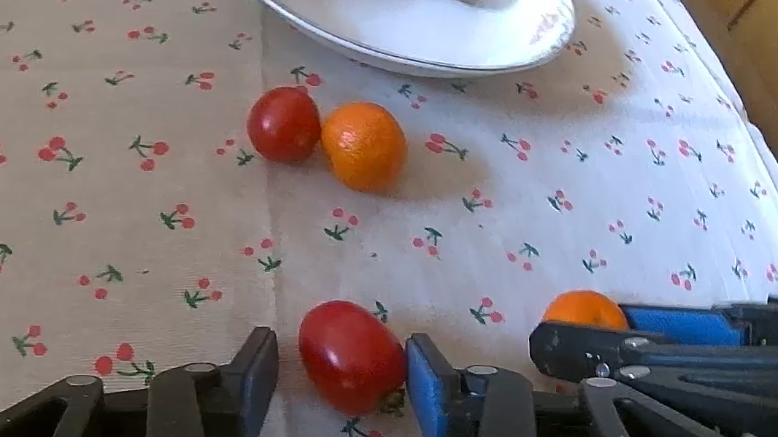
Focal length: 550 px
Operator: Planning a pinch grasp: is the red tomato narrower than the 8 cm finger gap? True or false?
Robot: True
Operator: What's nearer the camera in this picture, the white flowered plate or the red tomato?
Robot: The red tomato
